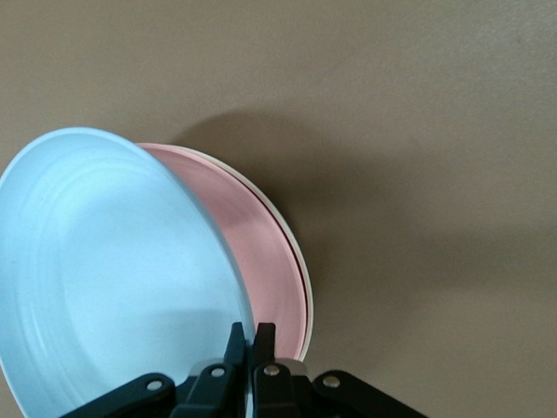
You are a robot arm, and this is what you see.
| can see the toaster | No. |
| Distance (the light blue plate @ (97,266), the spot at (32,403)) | 0.10 metres. |
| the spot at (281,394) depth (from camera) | 0.10 metres. |
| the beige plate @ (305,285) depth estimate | 0.22 metres. |
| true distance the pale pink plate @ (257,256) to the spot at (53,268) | 0.13 metres. |
